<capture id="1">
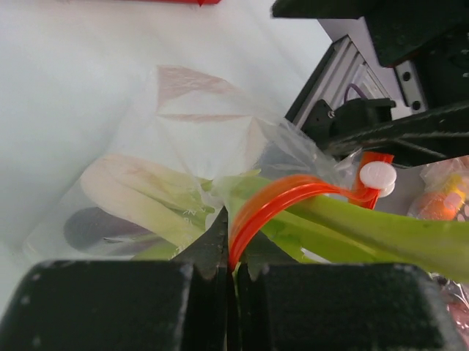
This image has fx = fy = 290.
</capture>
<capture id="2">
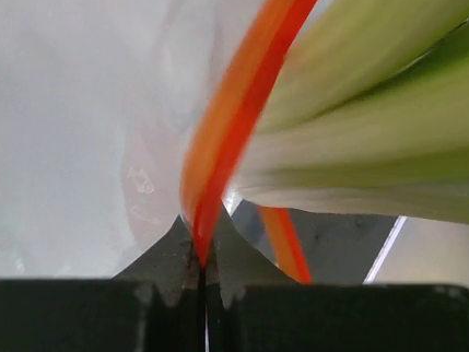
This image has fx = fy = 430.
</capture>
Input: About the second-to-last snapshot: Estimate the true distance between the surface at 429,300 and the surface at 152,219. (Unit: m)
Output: Roughly 0.322 m.
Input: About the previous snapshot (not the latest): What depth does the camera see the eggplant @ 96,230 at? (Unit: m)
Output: I'd estimate 0.313 m.
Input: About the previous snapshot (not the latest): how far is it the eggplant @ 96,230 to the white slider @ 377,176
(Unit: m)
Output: Looks like 0.287 m.
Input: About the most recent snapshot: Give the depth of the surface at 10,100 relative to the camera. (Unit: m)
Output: It's roughly 0.289 m from the lens.
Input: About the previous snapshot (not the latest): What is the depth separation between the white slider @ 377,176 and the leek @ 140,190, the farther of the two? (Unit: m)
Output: 0.202 m, approximately.
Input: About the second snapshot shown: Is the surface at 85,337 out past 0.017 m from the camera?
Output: Yes
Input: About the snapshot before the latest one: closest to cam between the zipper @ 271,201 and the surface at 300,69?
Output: That would be the zipper @ 271,201.
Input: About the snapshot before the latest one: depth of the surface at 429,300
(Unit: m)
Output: 0.032 m.
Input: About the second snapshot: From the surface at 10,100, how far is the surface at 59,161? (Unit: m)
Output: They're about 0.055 m apart.
